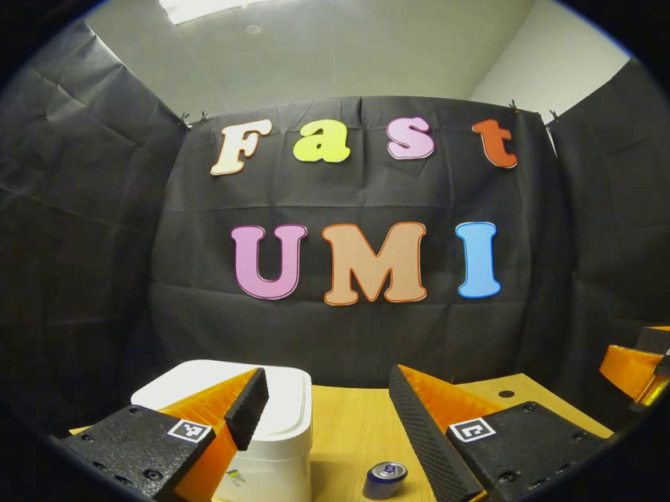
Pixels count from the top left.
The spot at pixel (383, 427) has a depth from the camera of 47.2cm.
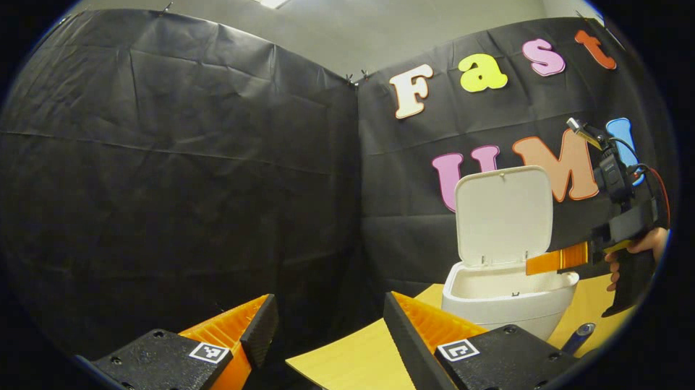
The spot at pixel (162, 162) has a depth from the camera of 44.5cm.
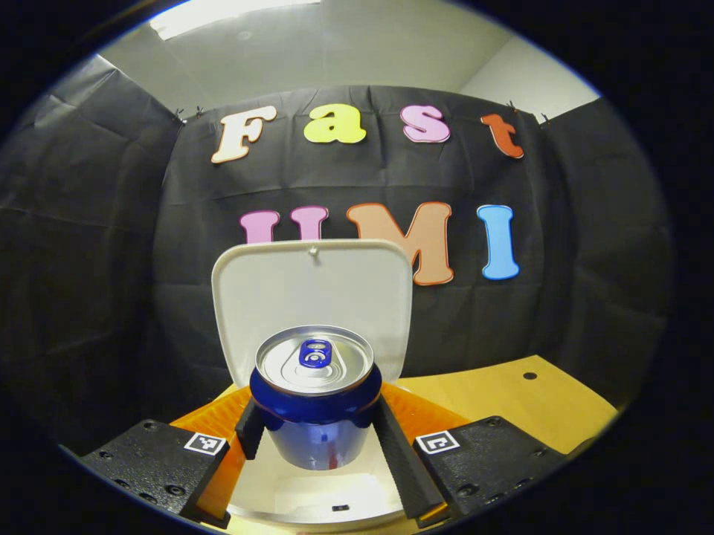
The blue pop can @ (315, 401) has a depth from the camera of 8.6cm.
